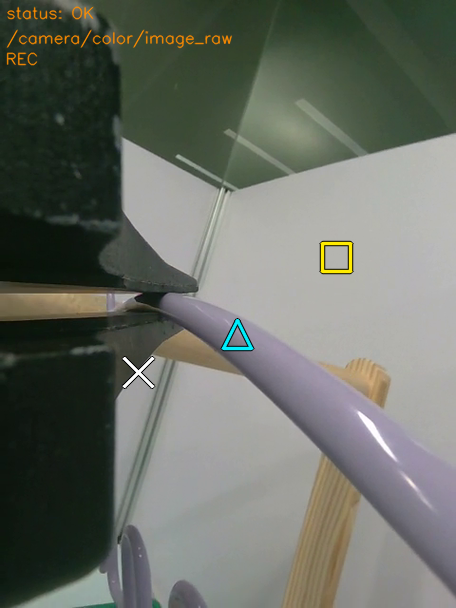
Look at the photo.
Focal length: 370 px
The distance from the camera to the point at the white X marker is 96.1 cm.
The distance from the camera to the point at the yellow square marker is 64.9 cm.
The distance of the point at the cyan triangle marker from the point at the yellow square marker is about 60.1 cm.
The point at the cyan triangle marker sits 8.8 cm from the camera.
